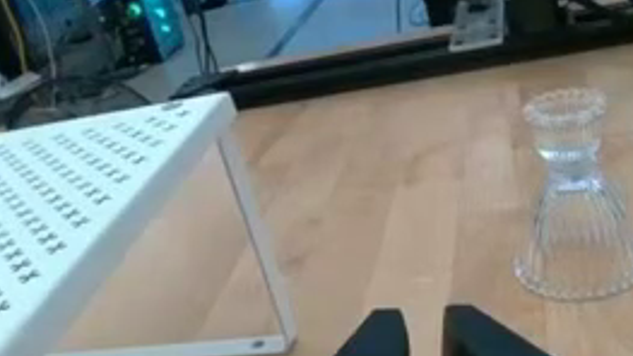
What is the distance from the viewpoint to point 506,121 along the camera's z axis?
599mm

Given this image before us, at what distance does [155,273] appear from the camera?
0.522m

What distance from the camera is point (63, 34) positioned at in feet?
15.417

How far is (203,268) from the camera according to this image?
19.95 inches

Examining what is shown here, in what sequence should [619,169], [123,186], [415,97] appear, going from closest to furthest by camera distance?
[123,186] < [619,169] < [415,97]

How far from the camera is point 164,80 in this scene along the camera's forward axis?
4411 mm

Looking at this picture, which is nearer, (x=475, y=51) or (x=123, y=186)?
(x=123, y=186)

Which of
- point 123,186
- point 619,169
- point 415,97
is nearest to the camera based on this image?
point 123,186

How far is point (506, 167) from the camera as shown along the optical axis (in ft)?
1.737

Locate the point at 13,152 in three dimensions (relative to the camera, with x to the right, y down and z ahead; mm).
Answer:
(-137, -11, 357)

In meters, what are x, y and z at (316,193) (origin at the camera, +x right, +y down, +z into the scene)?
(0.001, 0.012, 0.568)

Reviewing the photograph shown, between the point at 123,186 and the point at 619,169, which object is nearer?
the point at 123,186

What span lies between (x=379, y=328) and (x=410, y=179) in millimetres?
457

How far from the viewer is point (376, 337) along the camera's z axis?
0.305 feet

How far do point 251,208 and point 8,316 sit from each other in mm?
171

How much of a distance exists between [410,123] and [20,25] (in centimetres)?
436.7

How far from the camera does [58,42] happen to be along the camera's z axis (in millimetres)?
4689

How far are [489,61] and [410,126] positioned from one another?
0.136 m

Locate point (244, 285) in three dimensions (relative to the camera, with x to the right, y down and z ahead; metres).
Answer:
(-0.043, 0.065, 0.474)

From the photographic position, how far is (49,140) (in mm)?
358

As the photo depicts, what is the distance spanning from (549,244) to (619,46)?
1.104ft

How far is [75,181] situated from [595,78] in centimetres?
47.0
